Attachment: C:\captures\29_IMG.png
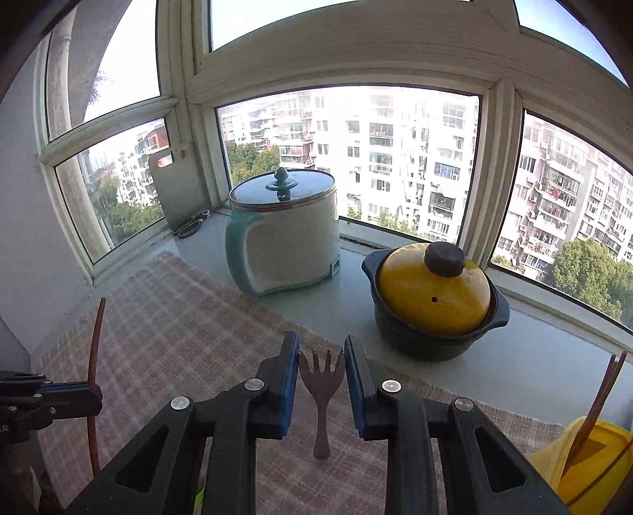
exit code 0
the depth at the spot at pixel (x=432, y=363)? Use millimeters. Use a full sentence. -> Looking through the camera, the spot at pixel (x=432, y=363) is about 270 millimeters away.
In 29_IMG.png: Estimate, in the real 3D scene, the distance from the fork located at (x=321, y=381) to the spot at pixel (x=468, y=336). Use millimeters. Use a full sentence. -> The spot at pixel (x=468, y=336) lies at a distance from the fork located at (x=321, y=381) of about 176 millimeters.
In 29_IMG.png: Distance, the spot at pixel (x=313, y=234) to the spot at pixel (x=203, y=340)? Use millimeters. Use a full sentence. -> Between the spot at pixel (x=313, y=234) and the spot at pixel (x=203, y=340), the distance is 220 millimeters.
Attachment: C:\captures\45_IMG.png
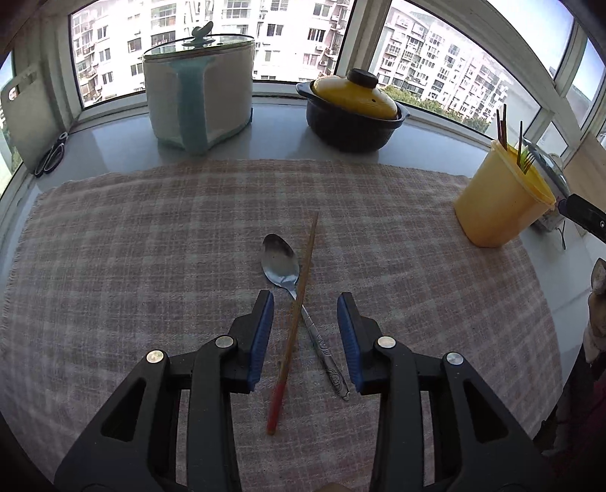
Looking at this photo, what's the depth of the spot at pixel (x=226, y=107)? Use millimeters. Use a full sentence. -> The spot at pixel (x=226, y=107) appears at a camera distance of 266 millimeters.
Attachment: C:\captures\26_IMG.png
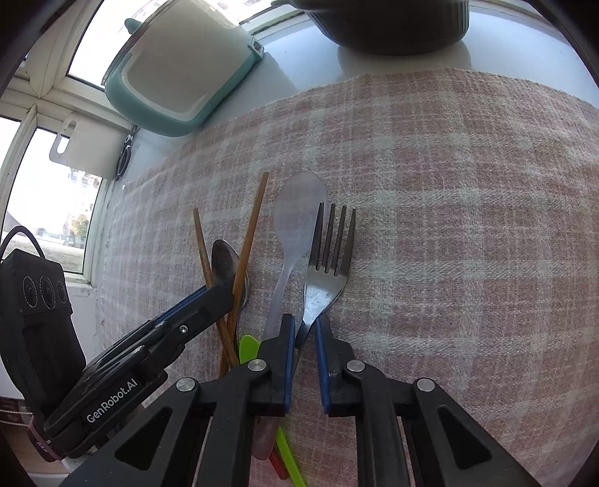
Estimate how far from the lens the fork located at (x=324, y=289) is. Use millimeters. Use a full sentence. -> Relative to the camera, the fork located at (x=324, y=289) sits at a depth of 127 millimeters.
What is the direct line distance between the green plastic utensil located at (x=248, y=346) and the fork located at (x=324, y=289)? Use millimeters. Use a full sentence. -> In the real scene, the green plastic utensil located at (x=248, y=346) and the fork located at (x=324, y=289) are separated by 62 millimeters, point to point.
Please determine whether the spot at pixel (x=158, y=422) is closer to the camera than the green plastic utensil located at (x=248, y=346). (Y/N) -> Y
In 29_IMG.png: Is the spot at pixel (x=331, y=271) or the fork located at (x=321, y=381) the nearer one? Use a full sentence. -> Of the spot at pixel (x=331, y=271) and the fork located at (x=321, y=381), the camera is closer to the fork located at (x=321, y=381).
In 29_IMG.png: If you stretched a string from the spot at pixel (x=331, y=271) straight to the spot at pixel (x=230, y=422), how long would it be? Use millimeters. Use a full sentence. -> The 3D distance between the spot at pixel (x=331, y=271) and the spot at pixel (x=230, y=422) comes to 346 millimeters.
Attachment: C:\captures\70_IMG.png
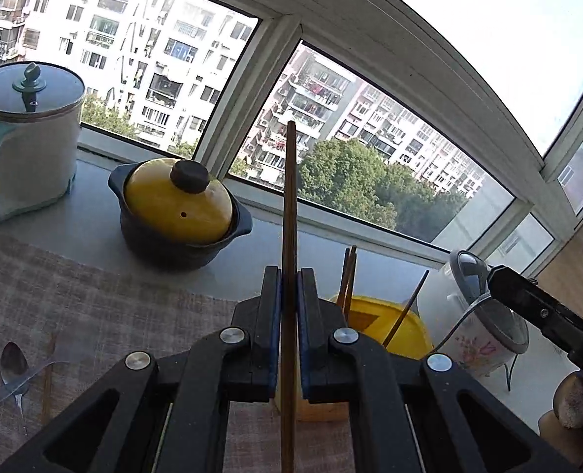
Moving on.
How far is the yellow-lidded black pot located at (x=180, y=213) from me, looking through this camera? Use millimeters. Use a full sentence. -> In camera coordinates, the yellow-lidded black pot located at (x=180, y=213) has a depth of 332 millimeters.
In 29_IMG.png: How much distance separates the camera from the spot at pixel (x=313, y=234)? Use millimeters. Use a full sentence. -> The spot at pixel (x=313, y=234) is at a depth of 339 millimeters.
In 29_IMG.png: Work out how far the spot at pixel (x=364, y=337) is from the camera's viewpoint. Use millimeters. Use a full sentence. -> The distance from the camera to the spot at pixel (x=364, y=337) comes out to 313 millimeters.
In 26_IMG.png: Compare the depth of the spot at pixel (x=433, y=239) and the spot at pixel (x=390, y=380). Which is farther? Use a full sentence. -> Comparing how far the spot at pixel (x=433, y=239) and the spot at pixel (x=390, y=380) are from the camera, the farther is the spot at pixel (x=433, y=239).
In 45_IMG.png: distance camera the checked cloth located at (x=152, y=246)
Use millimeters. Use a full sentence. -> Seen from the camera, the checked cloth located at (x=152, y=246) lies at a depth of 204 millimeters.
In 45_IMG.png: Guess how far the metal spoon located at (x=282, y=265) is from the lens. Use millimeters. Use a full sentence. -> The metal spoon located at (x=282, y=265) appears at a camera distance of 216 millimeters.
